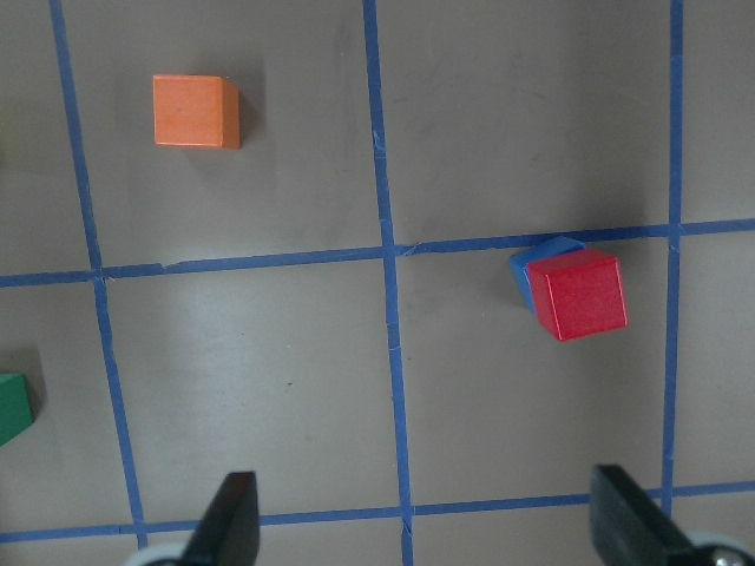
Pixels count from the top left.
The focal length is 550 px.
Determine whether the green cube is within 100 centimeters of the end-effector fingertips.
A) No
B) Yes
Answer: B)
